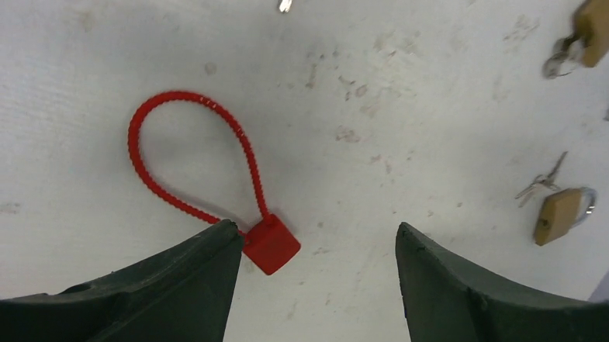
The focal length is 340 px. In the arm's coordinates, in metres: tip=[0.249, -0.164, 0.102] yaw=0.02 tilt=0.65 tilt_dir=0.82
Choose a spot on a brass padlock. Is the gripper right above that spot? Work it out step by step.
Brass padlock: at (562, 215)
Spot straight below the gripper: (260, 167)
Gap right in the picture ≈ 0.360 m
Gap up in the picture ≈ -0.117 m
Picture right, in the arm's axes = (cos(yaw), sin(yaw)) = (cos(0.02), sin(0.02)) = (1.000, 0.020)
Picture up, in the arm's axes = (-sin(yaw), cos(yaw)) = (-0.020, 1.000)
Move = gap right × picture right + gap up × picture up = 0.360 × (1.000, 0.020) + (-0.117) × (-0.020, 1.000) = (0.362, -0.110) m
New position = tip + move = (0.249, -0.164) + (0.362, -0.110) = (0.611, -0.274) m
Length of the move = √(0.362² + (-0.110)²) = 0.378 m
Lined up (within 0.02 m)? 0.378 ≥ 0.02, so no
